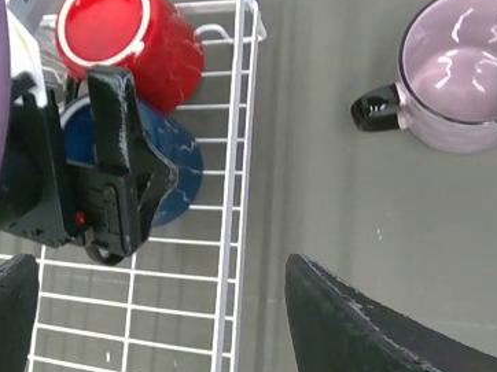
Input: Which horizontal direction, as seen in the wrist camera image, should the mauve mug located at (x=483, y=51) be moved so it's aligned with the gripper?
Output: left
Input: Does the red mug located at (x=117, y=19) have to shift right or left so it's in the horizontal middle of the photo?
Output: right
